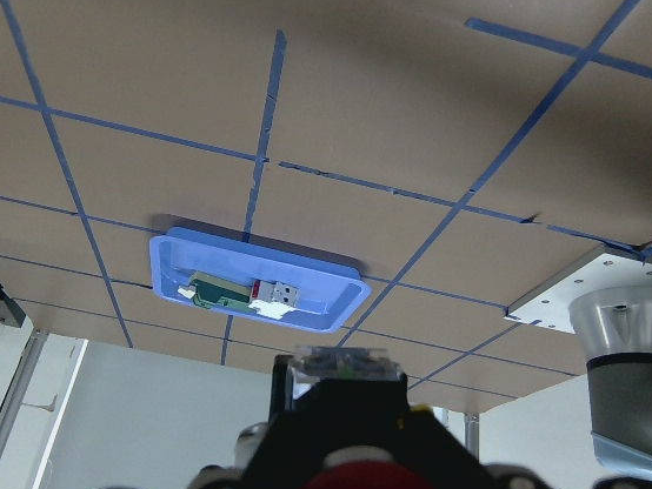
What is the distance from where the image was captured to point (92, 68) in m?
0.519

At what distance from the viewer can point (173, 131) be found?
1.926 ft

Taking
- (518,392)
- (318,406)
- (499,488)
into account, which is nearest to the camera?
(499,488)

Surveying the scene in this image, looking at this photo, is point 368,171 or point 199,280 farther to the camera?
point 199,280

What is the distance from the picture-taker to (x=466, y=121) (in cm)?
51.9

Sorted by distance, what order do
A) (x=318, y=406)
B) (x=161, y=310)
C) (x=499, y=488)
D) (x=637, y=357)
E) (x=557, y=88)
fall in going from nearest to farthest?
1. (x=499, y=488)
2. (x=318, y=406)
3. (x=557, y=88)
4. (x=637, y=357)
5. (x=161, y=310)

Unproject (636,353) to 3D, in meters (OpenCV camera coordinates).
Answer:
(0.400, 0.140, 0.714)

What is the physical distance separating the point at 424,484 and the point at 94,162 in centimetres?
64.5

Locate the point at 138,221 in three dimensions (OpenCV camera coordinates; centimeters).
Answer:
(-27.1, -3.3, 78.4)

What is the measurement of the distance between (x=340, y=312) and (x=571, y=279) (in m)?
0.366

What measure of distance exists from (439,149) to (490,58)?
0.123 meters

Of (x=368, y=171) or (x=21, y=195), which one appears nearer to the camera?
(x=368, y=171)

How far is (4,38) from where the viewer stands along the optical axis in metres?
0.498

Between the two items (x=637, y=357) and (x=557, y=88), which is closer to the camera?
(x=557, y=88)

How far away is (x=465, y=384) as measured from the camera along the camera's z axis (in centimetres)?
129.5

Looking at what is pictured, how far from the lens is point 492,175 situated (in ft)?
1.919

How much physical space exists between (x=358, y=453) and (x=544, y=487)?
39 mm

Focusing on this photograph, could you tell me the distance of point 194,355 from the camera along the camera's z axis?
139.1 centimetres

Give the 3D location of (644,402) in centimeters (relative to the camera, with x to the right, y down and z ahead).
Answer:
(38.9, 19.4, 67.7)

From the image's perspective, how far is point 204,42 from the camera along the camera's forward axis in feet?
1.553

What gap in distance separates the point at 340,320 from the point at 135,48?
59.3 centimetres

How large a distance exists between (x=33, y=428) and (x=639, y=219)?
8.050 ft

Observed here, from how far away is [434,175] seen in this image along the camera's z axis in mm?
597
